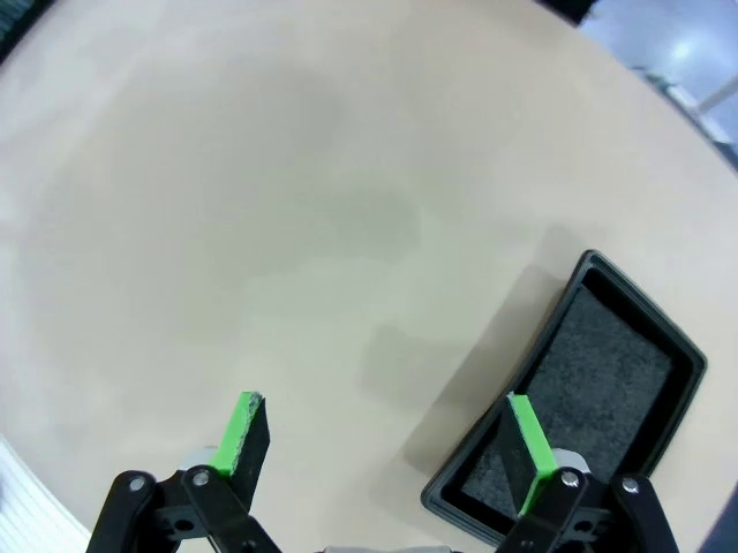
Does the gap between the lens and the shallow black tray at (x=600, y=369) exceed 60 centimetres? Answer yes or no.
No
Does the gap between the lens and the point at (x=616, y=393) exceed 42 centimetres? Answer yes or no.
No
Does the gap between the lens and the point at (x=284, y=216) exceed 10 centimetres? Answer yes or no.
Yes
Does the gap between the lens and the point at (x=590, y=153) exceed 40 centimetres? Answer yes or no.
No
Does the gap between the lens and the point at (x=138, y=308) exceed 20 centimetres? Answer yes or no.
Yes
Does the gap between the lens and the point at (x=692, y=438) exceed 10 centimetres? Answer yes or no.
Yes
